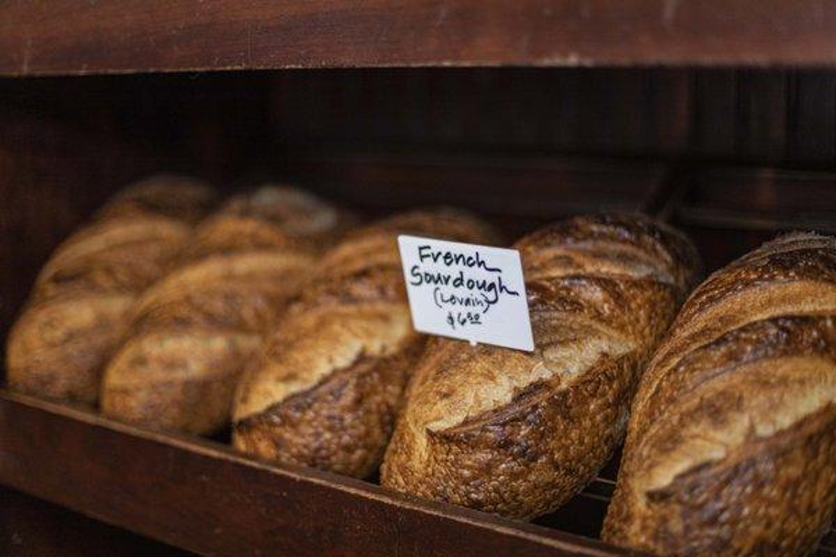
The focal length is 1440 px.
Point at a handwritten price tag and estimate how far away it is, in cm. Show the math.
Pixel: (467, 291)
Endpoints: (400, 254), (530, 327)
Apparent size = √((530 − 400)² + (327 − 254)²) = 149 px
Physical size ≈ 8.0 cm
Depth = focal length × physical size ÷ apparent size = 1440 × 8.0 ÷ 149 = 77.3 cm
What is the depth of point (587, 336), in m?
0.779
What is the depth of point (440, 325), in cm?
79.6
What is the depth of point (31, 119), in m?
1.008
